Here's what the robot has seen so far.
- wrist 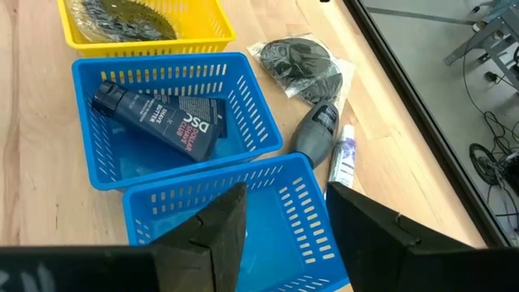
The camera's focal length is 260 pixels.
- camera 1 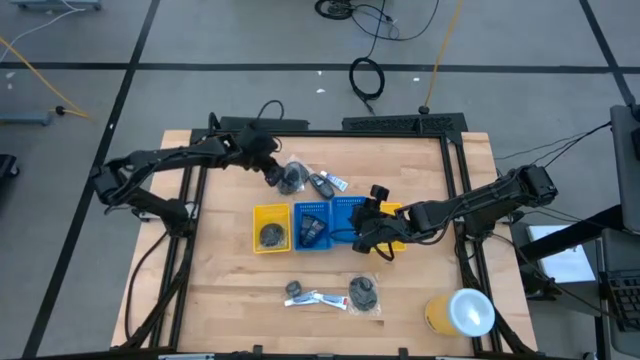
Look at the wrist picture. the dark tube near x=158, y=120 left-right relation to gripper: Left
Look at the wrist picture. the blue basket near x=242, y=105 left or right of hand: Left
